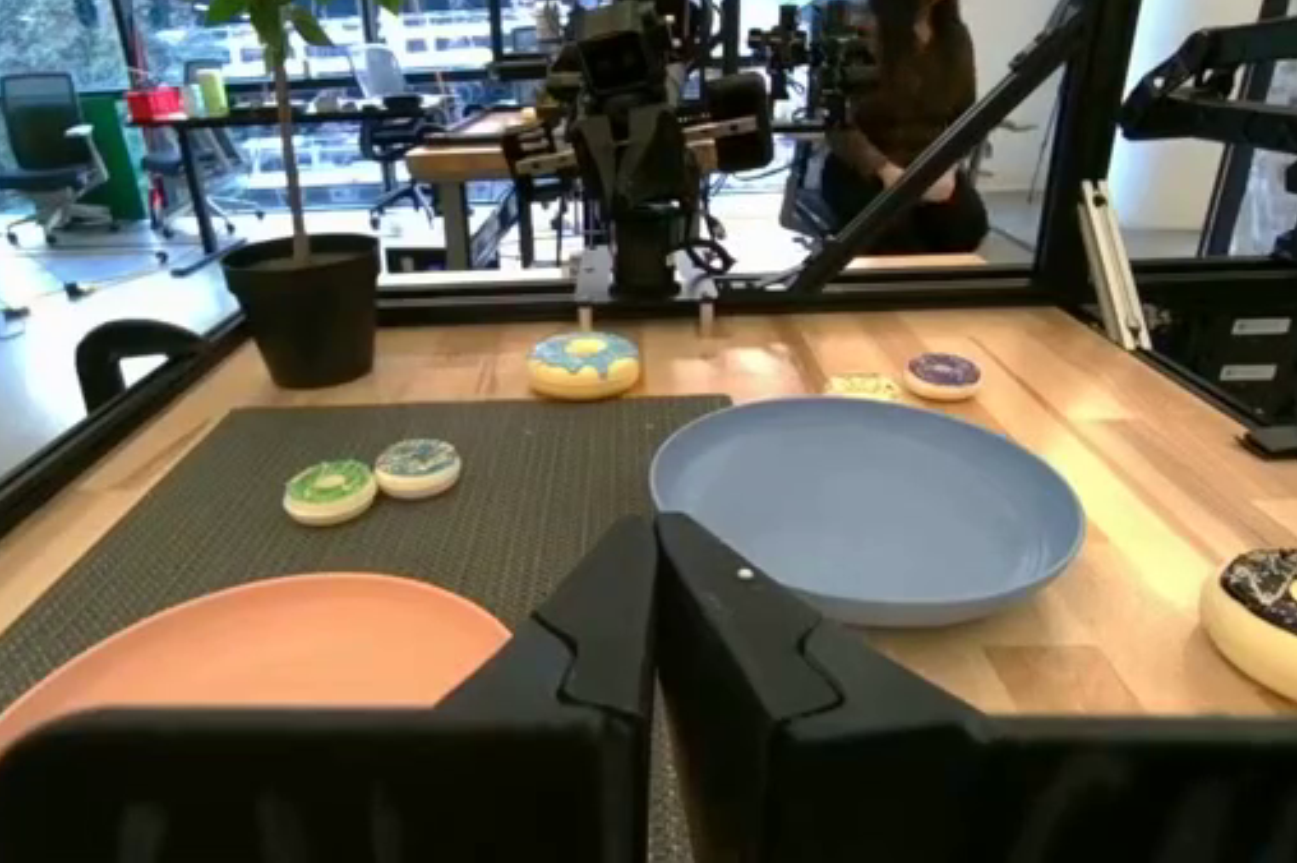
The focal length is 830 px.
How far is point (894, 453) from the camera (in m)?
0.454
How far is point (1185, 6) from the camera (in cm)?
288.4
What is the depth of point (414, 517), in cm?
42.1
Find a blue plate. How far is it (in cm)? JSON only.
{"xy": [902, 517], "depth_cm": 39.6}
